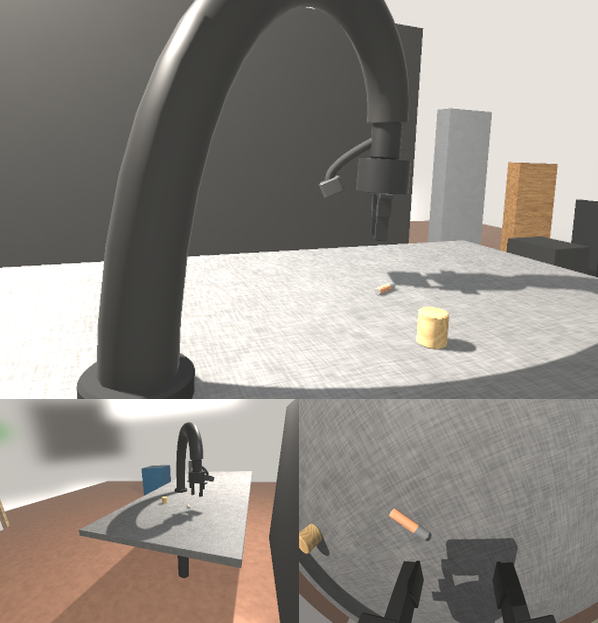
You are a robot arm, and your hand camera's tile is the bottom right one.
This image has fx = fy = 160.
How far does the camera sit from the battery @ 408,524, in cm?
15.1 cm.

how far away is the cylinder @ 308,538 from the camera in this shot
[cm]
15.8 cm.

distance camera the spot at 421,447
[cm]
12.8 cm.

